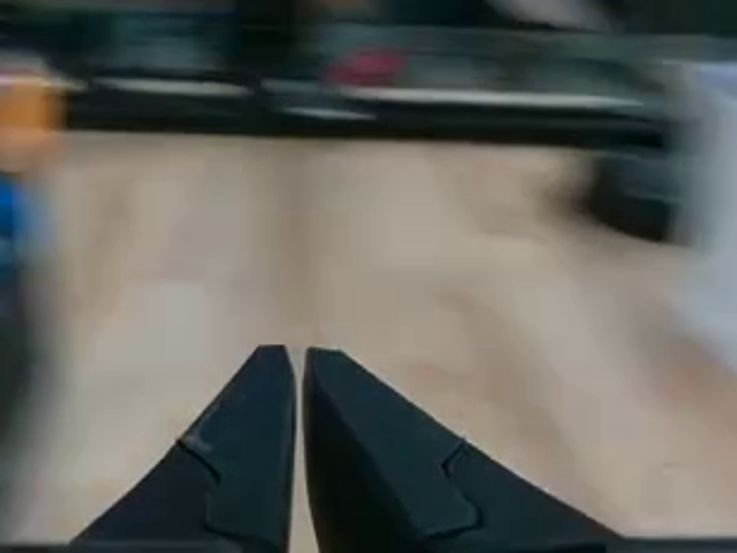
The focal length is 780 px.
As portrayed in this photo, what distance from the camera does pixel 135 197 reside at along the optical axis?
0.57 metres

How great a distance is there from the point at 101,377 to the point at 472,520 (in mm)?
334

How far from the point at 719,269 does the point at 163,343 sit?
0.28m

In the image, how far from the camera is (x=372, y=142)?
0.73 metres

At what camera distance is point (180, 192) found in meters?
0.58

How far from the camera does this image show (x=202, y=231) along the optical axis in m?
0.53

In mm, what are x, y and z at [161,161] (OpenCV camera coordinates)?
(-176, -98, 641)

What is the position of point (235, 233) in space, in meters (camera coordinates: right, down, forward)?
(-0.092, -0.030, 0.527)

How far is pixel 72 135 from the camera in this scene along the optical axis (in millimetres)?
681

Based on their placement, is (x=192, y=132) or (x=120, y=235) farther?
(x=192, y=132)

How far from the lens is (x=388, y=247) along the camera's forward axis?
1.736 feet

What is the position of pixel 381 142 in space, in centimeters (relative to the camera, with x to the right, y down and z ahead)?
(0.9, -12.4, 72.9)

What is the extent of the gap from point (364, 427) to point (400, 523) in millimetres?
16

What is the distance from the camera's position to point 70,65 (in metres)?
0.69

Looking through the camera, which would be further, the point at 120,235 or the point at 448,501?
the point at 120,235

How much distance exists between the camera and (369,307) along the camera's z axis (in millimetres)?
454

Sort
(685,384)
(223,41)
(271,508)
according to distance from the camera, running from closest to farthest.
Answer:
1. (271,508)
2. (685,384)
3. (223,41)

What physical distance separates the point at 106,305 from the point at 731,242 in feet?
1.07

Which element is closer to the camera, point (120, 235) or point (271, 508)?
point (271, 508)

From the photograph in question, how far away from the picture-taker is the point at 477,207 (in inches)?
23.76

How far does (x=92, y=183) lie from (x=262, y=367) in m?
0.54

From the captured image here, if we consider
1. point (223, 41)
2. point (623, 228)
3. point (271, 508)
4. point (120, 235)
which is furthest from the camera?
point (223, 41)
